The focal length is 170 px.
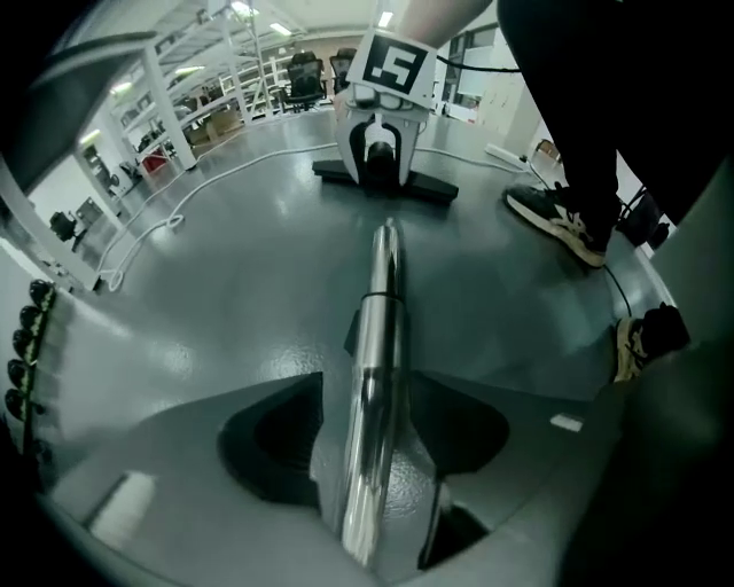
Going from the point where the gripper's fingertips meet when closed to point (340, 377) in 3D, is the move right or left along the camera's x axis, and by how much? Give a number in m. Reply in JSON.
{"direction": "left", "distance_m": 0.032}

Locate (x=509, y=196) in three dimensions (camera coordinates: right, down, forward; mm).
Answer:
(308, -200, 286)

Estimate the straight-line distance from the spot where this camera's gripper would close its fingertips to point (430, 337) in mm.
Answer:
74

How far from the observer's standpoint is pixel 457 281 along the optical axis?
0.195 meters

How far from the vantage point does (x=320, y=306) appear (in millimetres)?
174

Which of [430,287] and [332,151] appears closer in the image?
[430,287]

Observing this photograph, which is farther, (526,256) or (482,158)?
(482,158)

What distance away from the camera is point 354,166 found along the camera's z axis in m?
0.217

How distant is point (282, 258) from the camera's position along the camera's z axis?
0.674ft

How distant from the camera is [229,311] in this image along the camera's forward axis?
0.547ft

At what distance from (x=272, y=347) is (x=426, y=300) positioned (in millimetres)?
164

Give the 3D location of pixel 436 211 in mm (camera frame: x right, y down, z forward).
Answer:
(114, -128, 263)

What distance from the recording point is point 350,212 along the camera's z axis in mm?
253

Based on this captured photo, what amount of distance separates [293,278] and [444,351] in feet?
0.592

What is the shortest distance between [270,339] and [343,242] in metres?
0.145

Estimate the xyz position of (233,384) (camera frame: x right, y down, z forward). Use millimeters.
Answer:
(-129, 92, 128)

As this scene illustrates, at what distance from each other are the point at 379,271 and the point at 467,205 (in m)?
0.254

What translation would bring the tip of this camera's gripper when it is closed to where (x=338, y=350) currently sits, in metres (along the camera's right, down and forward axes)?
(-0.035, 0.004, 0.043)

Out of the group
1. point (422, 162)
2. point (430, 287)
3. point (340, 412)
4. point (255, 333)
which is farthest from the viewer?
point (422, 162)

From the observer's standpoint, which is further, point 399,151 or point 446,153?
point 446,153

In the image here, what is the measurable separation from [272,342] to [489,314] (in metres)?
0.235

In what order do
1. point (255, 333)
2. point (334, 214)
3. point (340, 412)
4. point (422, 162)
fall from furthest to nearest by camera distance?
point (422, 162) > point (334, 214) > point (255, 333) > point (340, 412)

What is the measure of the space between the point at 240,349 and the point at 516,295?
0.334 m

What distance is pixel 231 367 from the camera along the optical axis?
0.136 meters

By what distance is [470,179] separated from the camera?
344mm

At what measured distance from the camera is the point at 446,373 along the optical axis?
143 mm

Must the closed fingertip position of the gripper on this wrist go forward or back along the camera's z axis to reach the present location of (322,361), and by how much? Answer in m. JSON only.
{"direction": "forward", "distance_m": 0.037}
